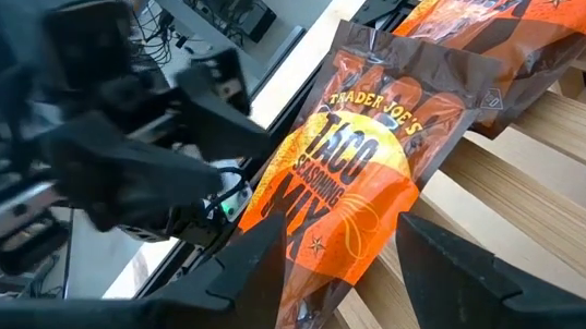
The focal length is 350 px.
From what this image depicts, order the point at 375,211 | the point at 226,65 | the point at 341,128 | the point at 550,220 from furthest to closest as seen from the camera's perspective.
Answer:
the point at 226,65, the point at 341,128, the point at 375,211, the point at 550,220

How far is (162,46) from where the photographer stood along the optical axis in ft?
6.45

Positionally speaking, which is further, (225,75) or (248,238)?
(225,75)

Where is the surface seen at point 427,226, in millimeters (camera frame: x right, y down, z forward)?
(35, 16, 90)

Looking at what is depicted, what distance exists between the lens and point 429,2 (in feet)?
0.53

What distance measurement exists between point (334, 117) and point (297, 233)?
2.32 inches

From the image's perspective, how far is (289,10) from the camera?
219.7cm

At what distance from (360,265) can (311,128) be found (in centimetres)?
7.5

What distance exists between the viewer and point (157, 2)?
1611mm

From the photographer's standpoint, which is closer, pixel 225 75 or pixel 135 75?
pixel 135 75

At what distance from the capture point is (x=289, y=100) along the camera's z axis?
47.8 cm

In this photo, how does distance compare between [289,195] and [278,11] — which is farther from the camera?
[278,11]

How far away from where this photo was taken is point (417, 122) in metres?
0.14

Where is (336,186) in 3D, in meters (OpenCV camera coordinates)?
(0.019, 0.010, 0.151)

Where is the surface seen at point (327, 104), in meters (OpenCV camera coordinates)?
(0.018, -0.031, 0.179)

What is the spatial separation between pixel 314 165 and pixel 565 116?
10.0 cm

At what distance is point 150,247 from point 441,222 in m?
0.52

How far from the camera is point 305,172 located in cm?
17.1

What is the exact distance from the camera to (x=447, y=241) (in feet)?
0.26

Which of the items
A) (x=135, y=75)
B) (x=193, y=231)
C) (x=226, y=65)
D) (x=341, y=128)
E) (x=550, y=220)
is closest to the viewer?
(x=550, y=220)

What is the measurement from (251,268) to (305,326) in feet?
0.28

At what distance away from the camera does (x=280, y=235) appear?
0.288 feet

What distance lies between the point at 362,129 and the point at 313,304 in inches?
3.02
